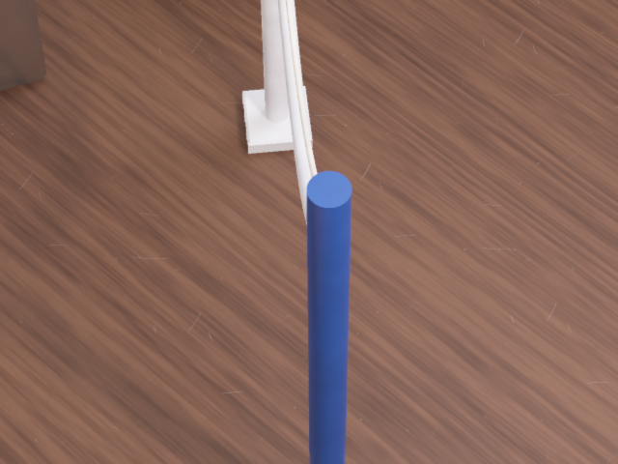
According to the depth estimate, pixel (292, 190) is 5.1 ft from the camera.
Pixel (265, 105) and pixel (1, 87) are 0.8 ft apart.
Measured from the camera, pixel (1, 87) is 5.3 ft away.
